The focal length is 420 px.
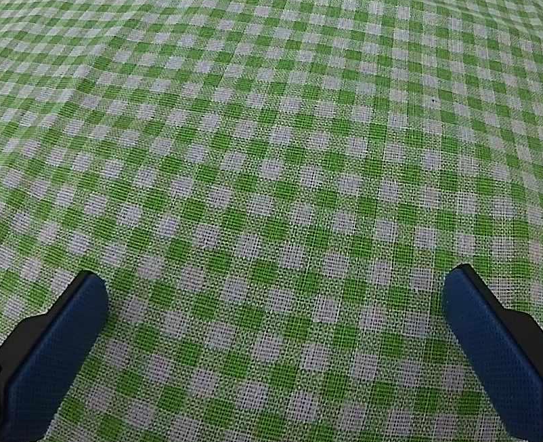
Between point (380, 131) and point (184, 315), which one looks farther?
point (380, 131)

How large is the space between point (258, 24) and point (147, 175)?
9.2 cm

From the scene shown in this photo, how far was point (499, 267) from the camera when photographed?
124mm

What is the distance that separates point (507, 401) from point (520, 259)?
66mm

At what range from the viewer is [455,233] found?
130 mm

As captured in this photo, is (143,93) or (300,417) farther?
(143,93)

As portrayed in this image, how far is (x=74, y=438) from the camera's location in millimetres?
101

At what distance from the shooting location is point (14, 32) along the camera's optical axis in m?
0.186

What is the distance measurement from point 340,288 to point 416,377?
0.036m

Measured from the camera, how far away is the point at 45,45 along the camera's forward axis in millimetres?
178

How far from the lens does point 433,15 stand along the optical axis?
0.182m

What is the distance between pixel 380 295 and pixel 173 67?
0.124 meters

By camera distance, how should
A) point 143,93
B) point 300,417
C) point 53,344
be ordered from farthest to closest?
1. point 143,93
2. point 300,417
3. point 53,344

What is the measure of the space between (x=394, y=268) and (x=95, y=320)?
90 millimetres

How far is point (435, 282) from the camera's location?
12.3cm

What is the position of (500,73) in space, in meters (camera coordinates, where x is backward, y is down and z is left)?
(-0.164, -0.065, -0.107)

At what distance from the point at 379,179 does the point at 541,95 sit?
10.0 centimetres

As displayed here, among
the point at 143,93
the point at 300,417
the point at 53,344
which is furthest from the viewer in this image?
the point at 143,93

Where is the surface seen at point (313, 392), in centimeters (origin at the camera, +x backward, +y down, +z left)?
(-10.9, 4.8, -1.1)

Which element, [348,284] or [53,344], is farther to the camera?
[348,284]

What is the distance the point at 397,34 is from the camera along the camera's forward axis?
17.5 cm

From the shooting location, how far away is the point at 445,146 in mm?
146

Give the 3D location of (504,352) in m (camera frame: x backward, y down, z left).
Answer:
(-0.079, 0.031, -0.051)
